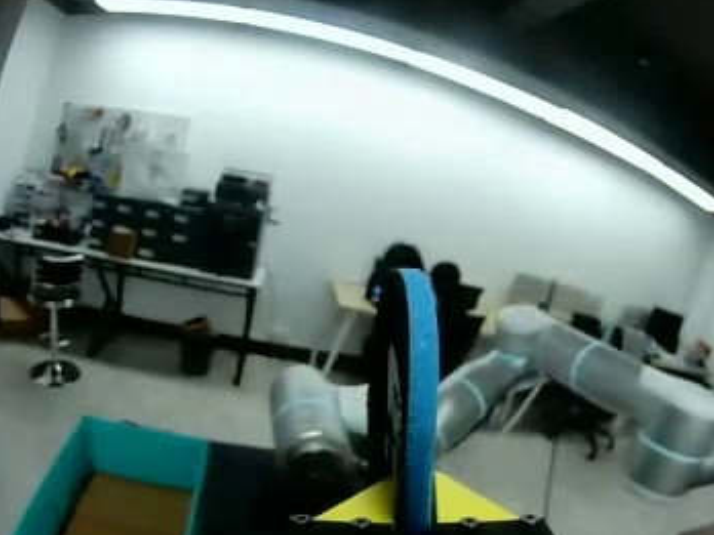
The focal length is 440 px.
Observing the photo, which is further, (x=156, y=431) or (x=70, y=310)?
(x=70, y=310)

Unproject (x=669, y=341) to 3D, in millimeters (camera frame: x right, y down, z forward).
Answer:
(3323, 730, 3711)

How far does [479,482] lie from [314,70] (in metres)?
3.090

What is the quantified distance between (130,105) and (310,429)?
332.1 centimetres

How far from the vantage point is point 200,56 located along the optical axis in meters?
2.933

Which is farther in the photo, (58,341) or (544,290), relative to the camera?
(544,290)

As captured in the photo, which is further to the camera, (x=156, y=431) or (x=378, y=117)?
(x=378, y=117)

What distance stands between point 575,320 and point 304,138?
2676 mm

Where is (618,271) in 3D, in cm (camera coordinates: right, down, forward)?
(258.2, -0.8, 375.5)

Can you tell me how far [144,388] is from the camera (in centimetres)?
247.7

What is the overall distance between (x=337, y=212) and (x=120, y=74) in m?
2.159

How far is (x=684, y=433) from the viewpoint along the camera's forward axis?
1.395 feet

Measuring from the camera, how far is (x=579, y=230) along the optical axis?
142.76 inches

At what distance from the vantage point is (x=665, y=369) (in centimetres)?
333.6

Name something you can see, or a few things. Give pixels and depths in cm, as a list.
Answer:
- insole (415, 427): 8.9 cm

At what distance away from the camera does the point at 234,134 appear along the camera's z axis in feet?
10.104

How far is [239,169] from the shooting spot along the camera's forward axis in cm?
313.0

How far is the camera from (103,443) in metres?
0.750
